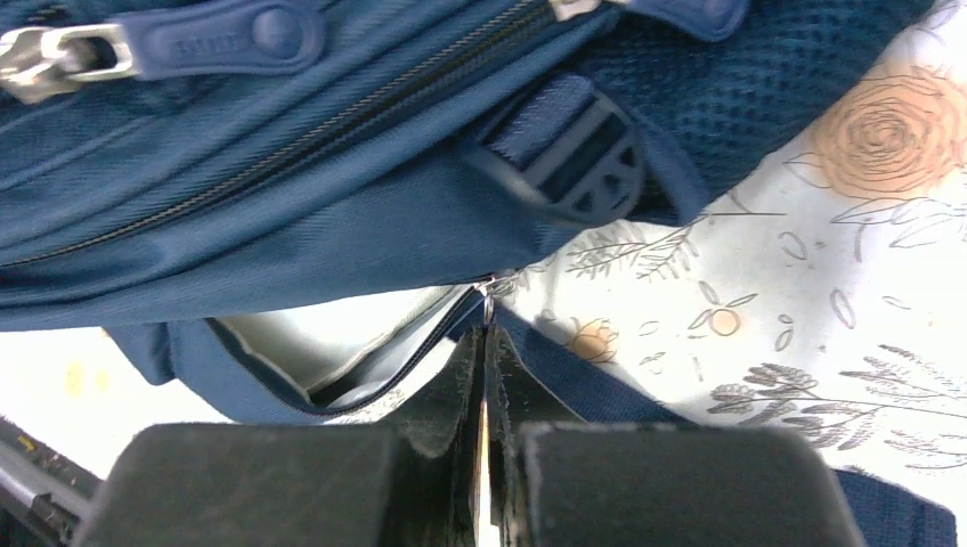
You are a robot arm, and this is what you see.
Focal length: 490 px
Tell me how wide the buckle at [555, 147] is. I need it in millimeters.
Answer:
38 mm
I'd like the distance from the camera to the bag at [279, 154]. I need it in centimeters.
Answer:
9.2 cm
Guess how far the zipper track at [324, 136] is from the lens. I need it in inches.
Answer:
3.7 in
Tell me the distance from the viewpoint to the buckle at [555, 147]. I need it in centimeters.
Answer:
10.3 cm
